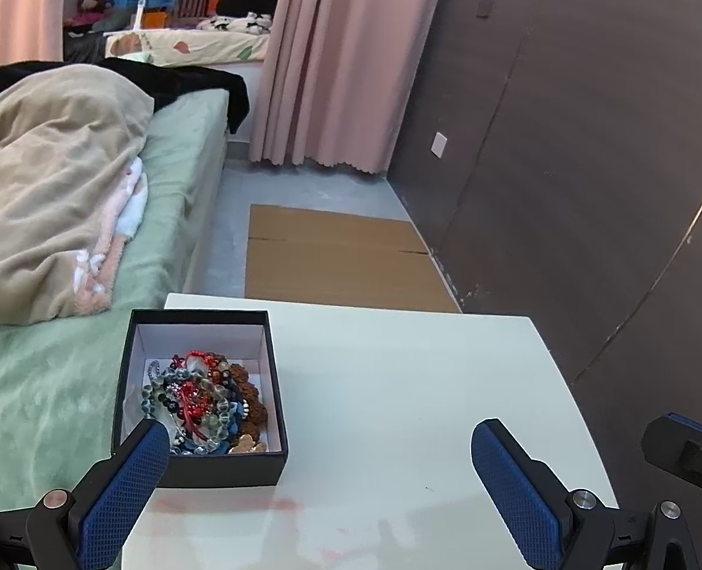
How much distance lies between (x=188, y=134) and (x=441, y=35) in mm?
1250

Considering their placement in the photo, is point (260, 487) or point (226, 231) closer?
point (260, 487)

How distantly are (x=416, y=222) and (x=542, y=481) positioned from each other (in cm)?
149.7

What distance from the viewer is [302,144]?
1.57m

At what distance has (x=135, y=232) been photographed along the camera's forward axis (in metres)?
0.39

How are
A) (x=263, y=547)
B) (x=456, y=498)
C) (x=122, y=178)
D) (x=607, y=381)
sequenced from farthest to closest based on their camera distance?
(x=607, y=381) → (x=122, y=178) → (x=456, y=498) → (x=263, y=547)

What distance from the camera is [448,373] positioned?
34.3cm

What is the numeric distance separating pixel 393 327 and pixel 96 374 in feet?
0.95

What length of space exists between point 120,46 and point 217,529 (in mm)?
1820

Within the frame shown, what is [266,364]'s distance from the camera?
0.820 feet

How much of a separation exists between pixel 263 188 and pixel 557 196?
1.15m

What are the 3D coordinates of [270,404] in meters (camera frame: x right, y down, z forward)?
(-0.054, 0.080, 0.230)

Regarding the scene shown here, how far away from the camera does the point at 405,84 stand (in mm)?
1459

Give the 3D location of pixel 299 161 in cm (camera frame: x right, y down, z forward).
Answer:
(-22.9, -58.3, 161.5)

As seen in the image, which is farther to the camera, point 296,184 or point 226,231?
point 296,184

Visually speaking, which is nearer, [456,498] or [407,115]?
[456,498]

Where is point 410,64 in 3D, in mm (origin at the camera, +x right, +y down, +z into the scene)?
(285, -992, 1399)

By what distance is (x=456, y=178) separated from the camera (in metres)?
1.24

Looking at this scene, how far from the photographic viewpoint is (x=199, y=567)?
0.16 m

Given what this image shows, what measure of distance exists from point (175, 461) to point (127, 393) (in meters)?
0.06

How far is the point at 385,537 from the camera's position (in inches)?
8.18

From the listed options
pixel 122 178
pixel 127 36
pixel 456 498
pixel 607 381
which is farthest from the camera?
pixel 127 36

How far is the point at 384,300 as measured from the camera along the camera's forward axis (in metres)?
1.10
